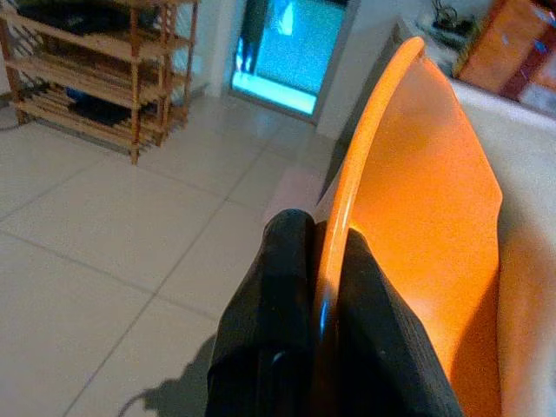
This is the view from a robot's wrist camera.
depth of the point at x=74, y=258 96.6 centimeters
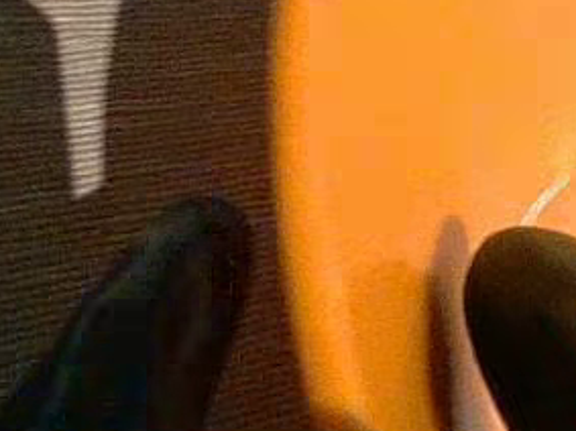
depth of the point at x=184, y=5 14.2 centimeters
